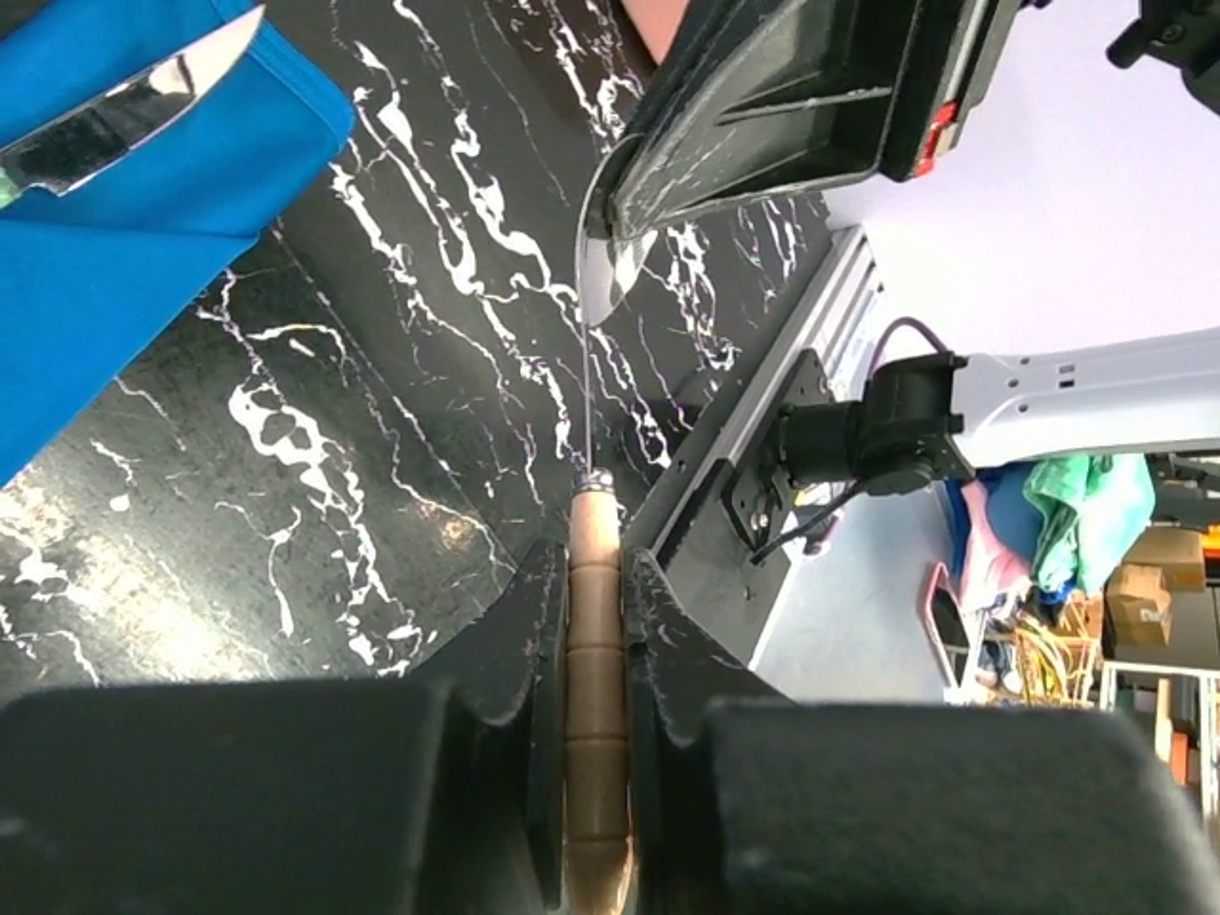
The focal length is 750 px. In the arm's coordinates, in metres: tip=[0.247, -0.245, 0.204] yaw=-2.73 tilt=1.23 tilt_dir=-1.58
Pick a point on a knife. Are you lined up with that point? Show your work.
Knife: pixel (65, 153)
Going straight down, the gripper lands at: (214, 570)
Error right in the picture ≈ -0.066 m
Error up in the picture ≈ 0.129 m
Picture right, in the arm's axes = (cos(yaw), sin(yaw)) = (cos(-2.73), sin(-2.73)) = (-0.916, -0.400)
Picture up, in the arm's axes = (-sin(yaw), cos(yaw)) = (0.400, -0.916)
Move = error right · picture right + error up · picture up = -0.066 · (-0.916, -0.400) + 0.129 · (0.400, -0.916) = (0.112, -0.092) m
New position = tip + move = (0.247, -0.245) + (0.112, -0.092) = (0.359, -0.337) m
Distance to move = √(0.112² + (-0.092)²) = 0.145 m
Lined up (within 0.02 m)? 0.145 ≥ 0.02, so no
